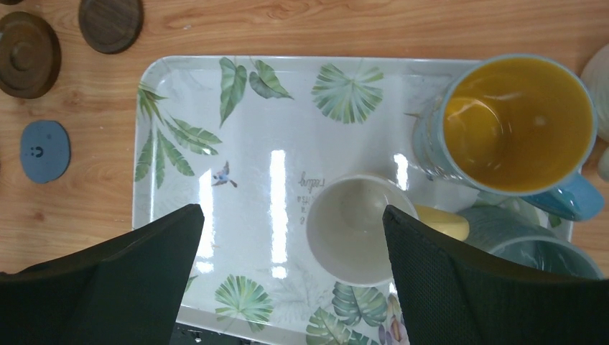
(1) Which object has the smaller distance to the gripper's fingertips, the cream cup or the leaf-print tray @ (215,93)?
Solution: cream cup
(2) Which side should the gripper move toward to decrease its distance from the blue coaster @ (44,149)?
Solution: left
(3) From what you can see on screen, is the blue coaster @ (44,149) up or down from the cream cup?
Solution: up
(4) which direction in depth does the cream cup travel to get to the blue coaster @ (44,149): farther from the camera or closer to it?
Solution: farther
